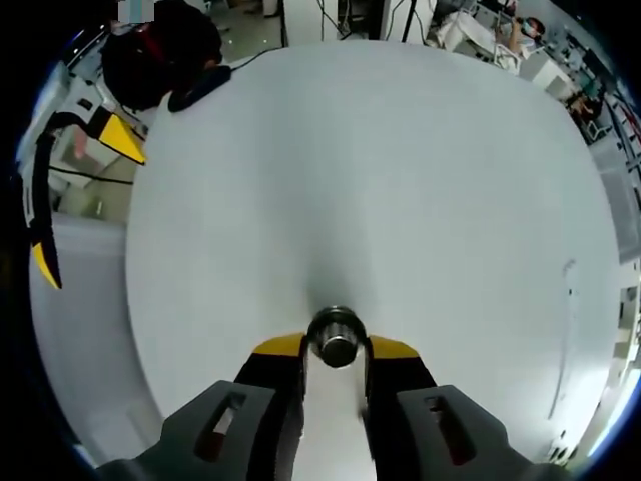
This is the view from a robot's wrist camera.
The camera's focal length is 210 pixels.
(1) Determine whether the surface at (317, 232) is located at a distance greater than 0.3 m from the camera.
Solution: no
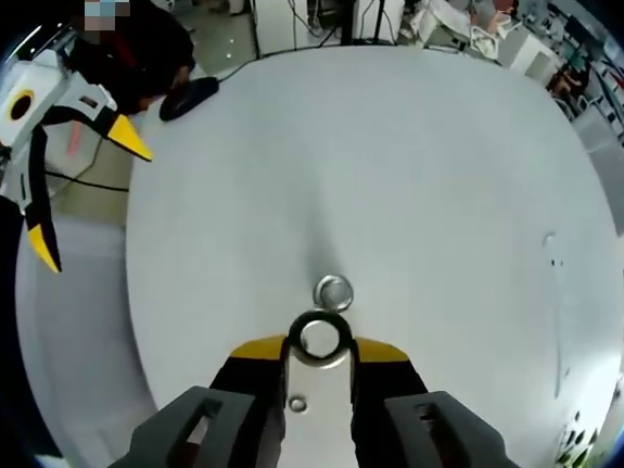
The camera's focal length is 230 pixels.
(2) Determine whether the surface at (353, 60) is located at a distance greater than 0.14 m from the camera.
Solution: yes
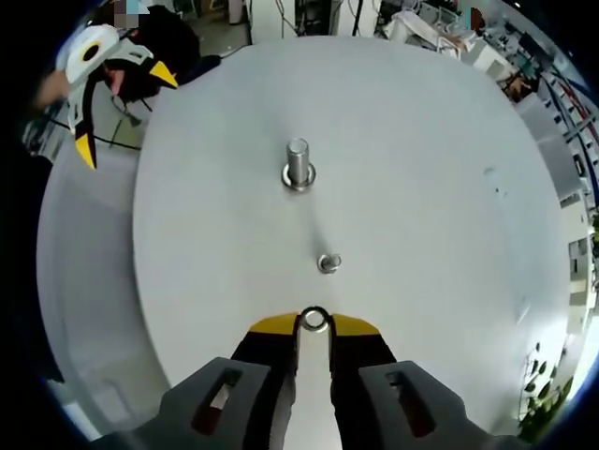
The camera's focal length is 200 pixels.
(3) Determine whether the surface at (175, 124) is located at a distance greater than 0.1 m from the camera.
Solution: yes
